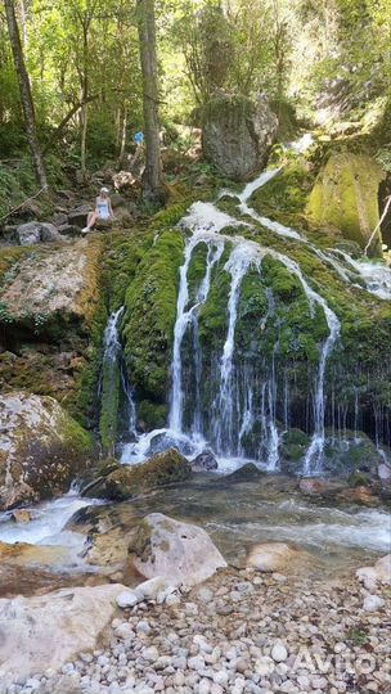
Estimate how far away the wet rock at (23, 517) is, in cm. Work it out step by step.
Edges: (11, 516), (32, 516)
Real size ≈ 24.0 cm
Size in the image = 32 − 11 = 21 px
Focal length ≈ 540 px
Distance = focal length × real size / size in the image = 540 × 24.0 / 21 = 617.1 cm
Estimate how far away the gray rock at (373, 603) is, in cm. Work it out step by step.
Edges: (362, 603), (384, 603)
Real size ≈ 15.5 cm
Size in the image = 384 − 362 = 22 px
Distance = focal length × real size / size in the image = 540 × 15.5 / 22 = 380.5 cm
